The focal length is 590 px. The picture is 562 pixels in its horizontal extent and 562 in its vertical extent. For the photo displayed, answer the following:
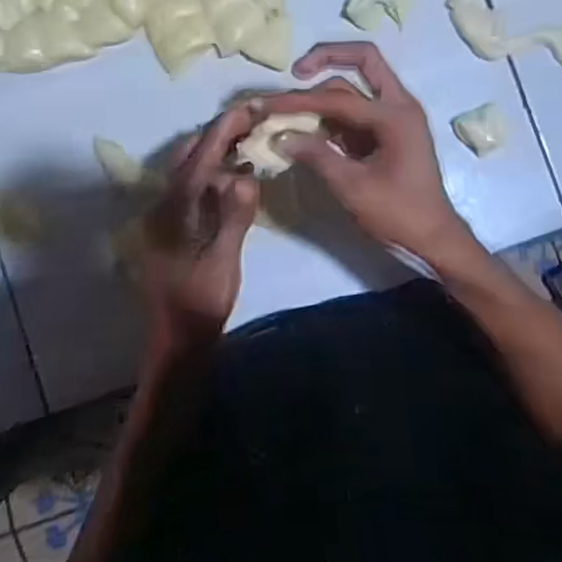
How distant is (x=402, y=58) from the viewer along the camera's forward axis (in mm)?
517

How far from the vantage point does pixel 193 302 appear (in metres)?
0.348

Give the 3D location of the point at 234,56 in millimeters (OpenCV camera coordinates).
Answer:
(-43, -207, 509)

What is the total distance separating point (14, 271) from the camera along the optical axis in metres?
0.528

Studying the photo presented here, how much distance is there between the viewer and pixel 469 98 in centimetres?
52.7

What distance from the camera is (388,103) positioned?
0.323m

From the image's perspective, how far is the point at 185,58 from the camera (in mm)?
508

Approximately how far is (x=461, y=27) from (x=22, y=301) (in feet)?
1.547

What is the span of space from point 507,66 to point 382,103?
0.880ft

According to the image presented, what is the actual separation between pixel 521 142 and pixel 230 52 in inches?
11.20

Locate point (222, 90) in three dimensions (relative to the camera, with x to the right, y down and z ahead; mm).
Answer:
(-54, -178, 517)

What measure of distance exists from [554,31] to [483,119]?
120mm

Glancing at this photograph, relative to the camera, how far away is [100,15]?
0.489 meters

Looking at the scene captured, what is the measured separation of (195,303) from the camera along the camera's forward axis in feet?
1.146

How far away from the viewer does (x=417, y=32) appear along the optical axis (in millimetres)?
511

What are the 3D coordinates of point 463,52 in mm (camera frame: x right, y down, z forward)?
(172, -216, 518)
